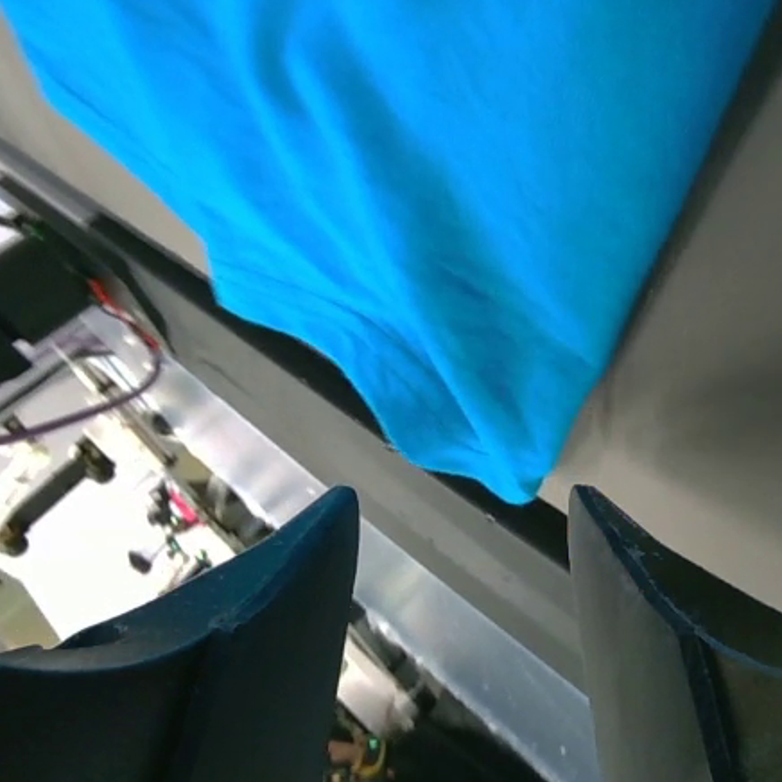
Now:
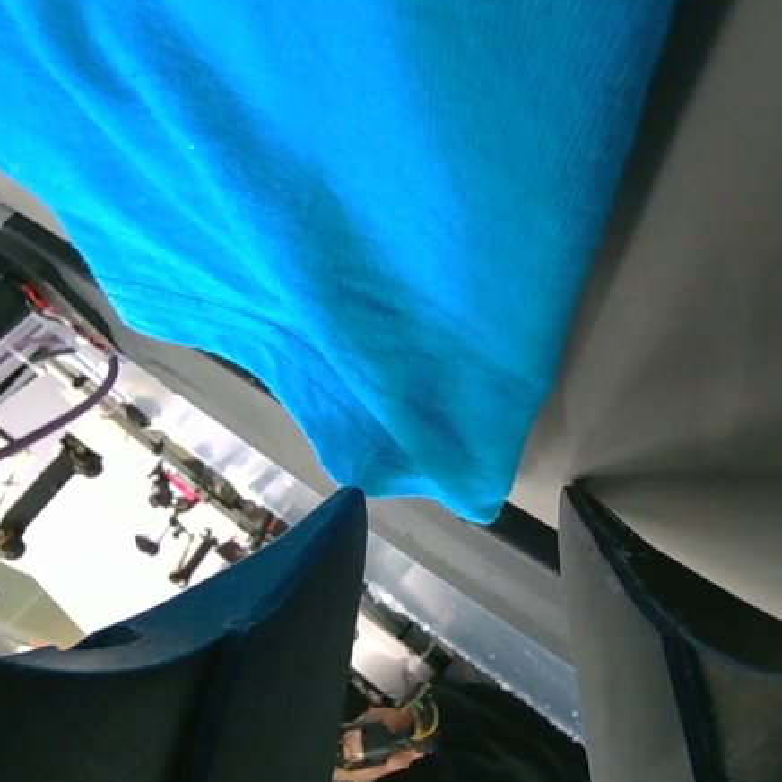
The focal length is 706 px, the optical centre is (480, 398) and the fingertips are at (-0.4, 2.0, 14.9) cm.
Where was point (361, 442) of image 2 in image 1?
[426, 418]
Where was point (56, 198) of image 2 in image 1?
[196, 188]
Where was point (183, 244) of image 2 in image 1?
[296, 237]
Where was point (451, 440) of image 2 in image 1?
[512, 414]
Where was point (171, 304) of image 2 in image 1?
[269, 288]
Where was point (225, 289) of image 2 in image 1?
[321, 279]
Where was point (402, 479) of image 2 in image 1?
[458, 453]
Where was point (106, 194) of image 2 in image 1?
[247, 187]
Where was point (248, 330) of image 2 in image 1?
[333, 318]
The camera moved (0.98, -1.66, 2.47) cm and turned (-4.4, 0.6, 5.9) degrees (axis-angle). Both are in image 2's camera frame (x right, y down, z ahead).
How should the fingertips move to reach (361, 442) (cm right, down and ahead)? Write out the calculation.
Same point in image 1: (426, 418)
Lens distortion: small
Without the rotation = (426, 418) rotated by (4.4, -0.6, -5.9) degrees = (418, 370)
Parallax in y = 370 - 442 = -72 px
Pixels from centre = 370 - 398 = -28 px
Depth = (focal length * move down - pixels from centre * move ahead) / parallax = (706 * (-1.66) - (-28) * 2.47) / (-72) = (-1171.96 - (-69.16)) / (-72) = -1102.8 / (-72) = 15.3 cm
Right of the camera = (x - centre x) * depth / focal length = (361 - 480) * 15.3 / 706 = -2.6 cm
Down from the camera = (y - centre y) * depth / focal length = (442 - 398) * 15.3 / 706 = 1.0 cm
From the fingertips = (right, down, depth) - fingertips = (-2.6, 1.0, 15.3) - (-0.4, 2.0, 14.9) = (-2.2, -1.0, 0.4) cm
Between the fingers? maybe
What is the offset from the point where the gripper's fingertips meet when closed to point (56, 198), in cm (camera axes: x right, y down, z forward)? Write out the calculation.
Same point in image 1: (196, 188)
Lens distortion: small
Without the rotation = (196, 188) rotated by (4.4, -0.6, -5.9) degrees = (157, 158)
Parallax in x = 157 - 56 = 101 px
Pixels from centre = 157 - 480 = -323 px
Depth = (focal length * move right - pixels from centre * move ahead) / parallax = (706 * 0.98 - (-323) * 2.47) / 101 = (691.88 - (-797.81)) / 101 = 1489.69 / 101 = 14.7 cm
Right of the camera ~ -8.9 cm
Down from the camera ~ -4.3 cm
From the fingertips = (right, down, depth) - fingertips = (-8.9, -4.3, 14.7) - (-0.4, 2.0, 14.9) = (-8.5, -6.3, -0.2) cm
Between the fingers? no
